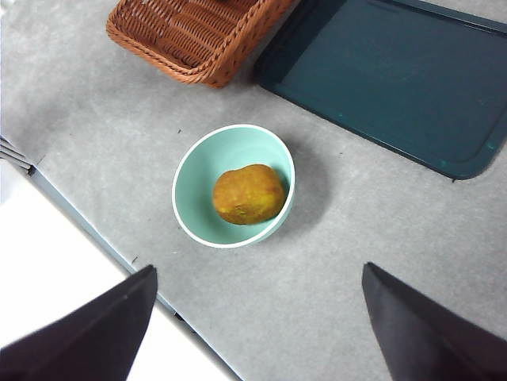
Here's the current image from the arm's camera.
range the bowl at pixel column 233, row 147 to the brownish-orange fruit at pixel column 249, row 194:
6 centimeters
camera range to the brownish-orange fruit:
32 centimeters
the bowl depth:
36 centimeters
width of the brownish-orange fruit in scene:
7 centimeters
